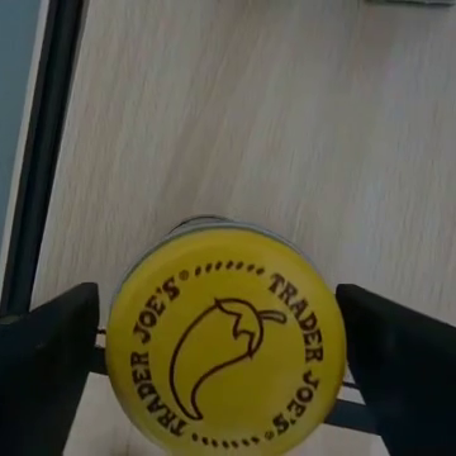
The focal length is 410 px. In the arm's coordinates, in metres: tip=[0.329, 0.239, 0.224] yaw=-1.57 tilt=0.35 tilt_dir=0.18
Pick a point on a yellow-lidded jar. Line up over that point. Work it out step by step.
Yellow-lidded jar: at (228, 336)
Going straight down, the gripper lands at: (223, 303)
Offset right in the picture ≈ 0.001 m
Offset up in the picture ≈ -0.001 m
Picture right, in the arm's axes = (cos(yaw), sin(yaw)) = (cos(-1.57), sin(-1.57)) = (0.001, -1.000)
Picture up, in the arm's axes = (-sin(yaw), cos(yaw)) = (1.000, 0.001)
Move = offset right * picture right + offset up * picture up = 0.001 * (0.001, -1.000) + (-0.001) * (1.000, 0.001) = (-0.001, -0.001) m
Target = tip + move = (0.329, 0.239) + (-0.001, -0.001) = (0.328, 0.238) m
Distance to move = sqrt((-0.001)^2 + (-0.001)^2) = 0.001 m
Lined up before moving (within 0.02 m)? 0.001 < 0.02, so yes
